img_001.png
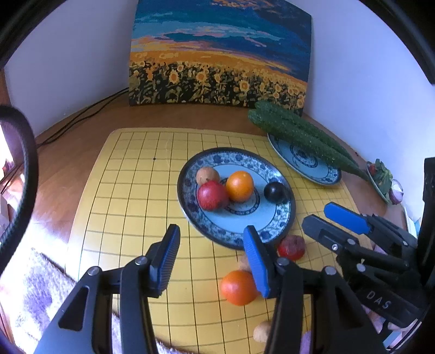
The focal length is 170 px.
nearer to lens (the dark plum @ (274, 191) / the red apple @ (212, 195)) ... the red apple
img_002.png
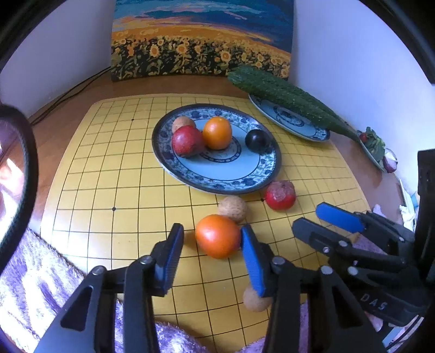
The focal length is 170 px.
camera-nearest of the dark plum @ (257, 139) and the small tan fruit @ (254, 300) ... the small tan fruit
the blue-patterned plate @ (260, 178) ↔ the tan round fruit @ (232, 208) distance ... 56 mm
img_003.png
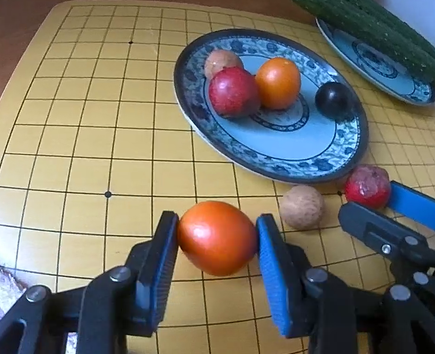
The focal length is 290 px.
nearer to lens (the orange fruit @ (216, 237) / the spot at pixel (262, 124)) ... the orange fruit @ (216, 237)
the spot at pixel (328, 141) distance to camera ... 189 mm
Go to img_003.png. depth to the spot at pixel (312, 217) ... 139 mm
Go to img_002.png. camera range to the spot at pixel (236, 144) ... 196 mm
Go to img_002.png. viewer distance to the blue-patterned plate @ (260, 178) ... 164 mm
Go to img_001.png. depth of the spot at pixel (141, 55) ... 258 mm
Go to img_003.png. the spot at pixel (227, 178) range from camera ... 162 mm
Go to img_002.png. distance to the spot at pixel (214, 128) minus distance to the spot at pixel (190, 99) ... -90 mm
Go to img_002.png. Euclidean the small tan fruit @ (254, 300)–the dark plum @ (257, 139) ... 156 mm
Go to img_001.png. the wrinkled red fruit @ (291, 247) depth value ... 145 mm
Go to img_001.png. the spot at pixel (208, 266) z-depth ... 147 mm
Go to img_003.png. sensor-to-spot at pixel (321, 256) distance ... 150 mm
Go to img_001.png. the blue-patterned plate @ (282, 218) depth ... 185 mm
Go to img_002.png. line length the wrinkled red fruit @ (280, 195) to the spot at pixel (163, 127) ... 146 mm
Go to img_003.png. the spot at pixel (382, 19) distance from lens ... 259 mm
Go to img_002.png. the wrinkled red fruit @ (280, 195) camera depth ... 138 mm
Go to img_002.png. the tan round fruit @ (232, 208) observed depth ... 126 mm
